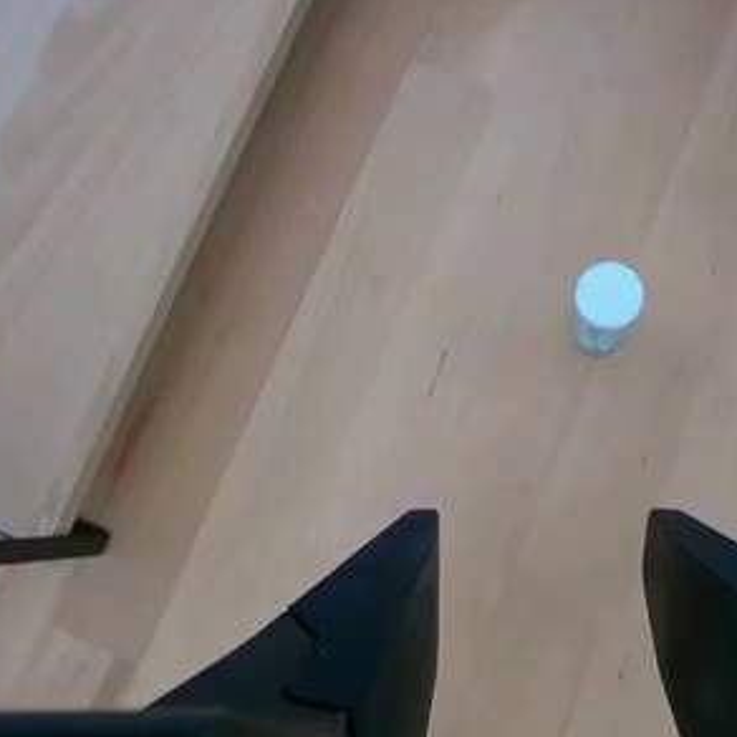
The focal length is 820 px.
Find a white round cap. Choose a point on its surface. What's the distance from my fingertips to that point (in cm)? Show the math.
Where the fingertips would meet: pixel (539, 558), depth ≈ 11.0 cm
White round cap: pixel (612, 291), depth ≈ 32.2 cm
Forward = object depth − fingertip depth = 32.2 − 11.0 = 21.2 cm
Right of the fingertips ≈ 4.8 cm
Down from the fingertips ≈ -6.8 cm
Straight-line distance = √(forward² + right² + down²) = √(21.2² + 4.8² + (-6.8)²) = 22.8 cm
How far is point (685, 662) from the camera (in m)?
0.089
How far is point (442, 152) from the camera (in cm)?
39.9
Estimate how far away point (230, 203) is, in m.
0.403
